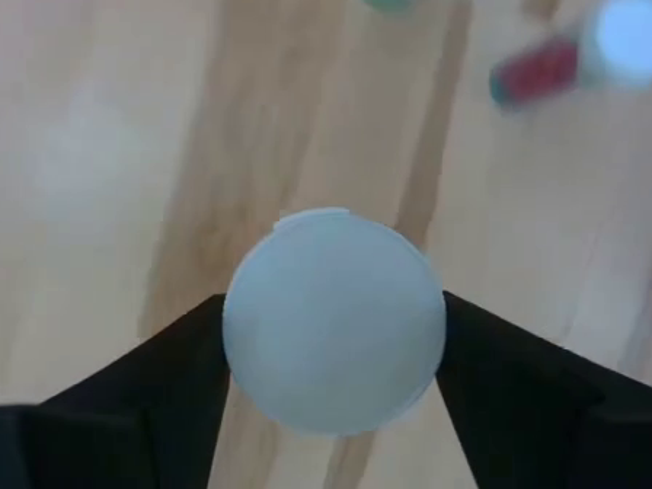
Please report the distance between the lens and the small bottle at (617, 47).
14.2 centimeters
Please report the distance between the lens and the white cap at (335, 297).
9.2 centimeters
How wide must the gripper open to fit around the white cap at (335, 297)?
4.3 centimeters
